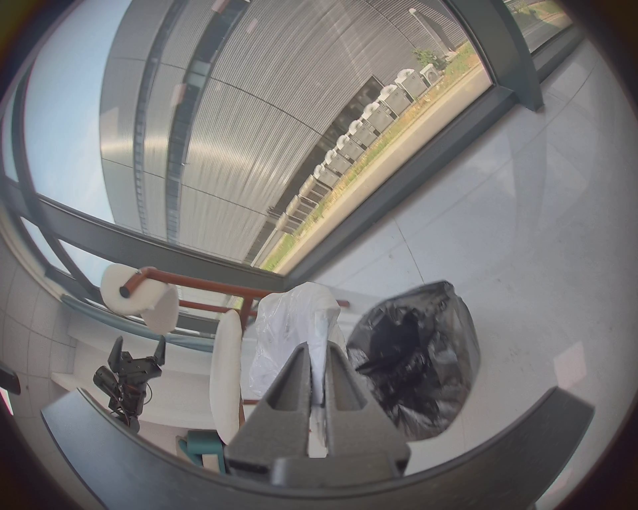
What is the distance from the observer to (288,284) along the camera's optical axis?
1.041 meters

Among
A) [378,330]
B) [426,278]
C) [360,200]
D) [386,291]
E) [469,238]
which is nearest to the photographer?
[378,330]

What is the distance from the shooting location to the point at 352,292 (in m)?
0.681

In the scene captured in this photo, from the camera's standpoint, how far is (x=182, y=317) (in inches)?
63.92

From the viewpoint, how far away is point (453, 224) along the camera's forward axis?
1.361ft

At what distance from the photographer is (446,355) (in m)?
0.176

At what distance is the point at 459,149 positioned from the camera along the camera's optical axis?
40.3cm

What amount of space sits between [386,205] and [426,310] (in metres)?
0.471

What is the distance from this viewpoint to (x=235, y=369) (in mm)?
338

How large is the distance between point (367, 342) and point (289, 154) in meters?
0.678

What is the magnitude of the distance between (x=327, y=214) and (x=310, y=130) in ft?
1.128

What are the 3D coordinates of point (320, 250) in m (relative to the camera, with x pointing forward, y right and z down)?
(0.849, 0.011, -0.028)

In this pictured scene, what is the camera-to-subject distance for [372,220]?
0.657 meters

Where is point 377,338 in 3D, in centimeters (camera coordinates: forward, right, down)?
(26.8, 10.0, 13.9)

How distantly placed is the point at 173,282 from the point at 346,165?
65.1 cm

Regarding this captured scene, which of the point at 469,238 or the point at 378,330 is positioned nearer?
the point at 378,330

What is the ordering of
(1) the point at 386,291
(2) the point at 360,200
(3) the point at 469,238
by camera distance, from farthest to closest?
(2) the point at 360,200 > (1) the point at 386,291 > (3) the point at 469,238

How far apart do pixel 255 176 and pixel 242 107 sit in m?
0.279

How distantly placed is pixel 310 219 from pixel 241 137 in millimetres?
434

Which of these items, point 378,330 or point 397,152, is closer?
point 378,330

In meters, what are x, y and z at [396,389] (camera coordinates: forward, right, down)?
(0.240, 0.137, 0.235)

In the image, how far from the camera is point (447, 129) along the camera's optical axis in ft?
1.344

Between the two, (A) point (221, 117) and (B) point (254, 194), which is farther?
(B) point (254, 194)
